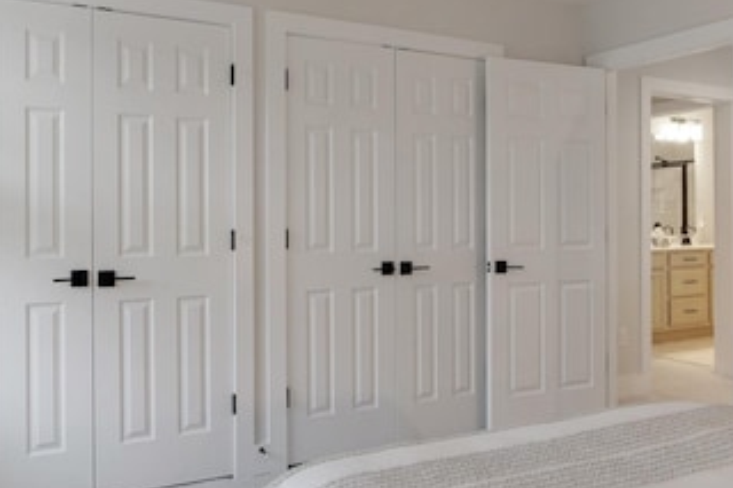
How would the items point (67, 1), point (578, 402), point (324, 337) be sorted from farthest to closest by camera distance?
1. point (578, 402)
2. point (324, 337)
3. point (67, 1)

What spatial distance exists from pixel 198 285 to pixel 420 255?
3.85 feet

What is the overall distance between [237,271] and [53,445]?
1.04 meters

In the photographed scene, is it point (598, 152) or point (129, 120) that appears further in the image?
point (598, 152)

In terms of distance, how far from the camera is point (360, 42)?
339 cm

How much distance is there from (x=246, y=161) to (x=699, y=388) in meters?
3.60

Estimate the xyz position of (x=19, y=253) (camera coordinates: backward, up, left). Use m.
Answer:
(-2.70, -0.03, 1.40)

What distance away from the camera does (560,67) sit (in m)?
3.87

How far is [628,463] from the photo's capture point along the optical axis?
1623 mm

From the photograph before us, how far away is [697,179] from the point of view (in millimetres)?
7320

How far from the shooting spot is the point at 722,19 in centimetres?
342

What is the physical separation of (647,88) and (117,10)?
11.7 ft

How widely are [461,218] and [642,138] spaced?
178cm

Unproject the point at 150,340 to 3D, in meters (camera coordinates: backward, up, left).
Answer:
(-2.96, -0.41, 0.95)

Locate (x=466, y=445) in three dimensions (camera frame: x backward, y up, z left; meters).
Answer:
(-1.74, -0.50, -0.25)

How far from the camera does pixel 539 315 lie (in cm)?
385

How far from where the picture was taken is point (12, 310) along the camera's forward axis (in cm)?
270

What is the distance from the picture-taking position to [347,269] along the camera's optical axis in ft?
11.1

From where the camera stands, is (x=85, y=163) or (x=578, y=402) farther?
(x=578, y=402)

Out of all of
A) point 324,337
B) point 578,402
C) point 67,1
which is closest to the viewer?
point 67,1

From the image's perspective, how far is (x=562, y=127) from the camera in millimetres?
3895

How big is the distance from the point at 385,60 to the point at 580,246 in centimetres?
156

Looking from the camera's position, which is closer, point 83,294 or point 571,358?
point 83,294
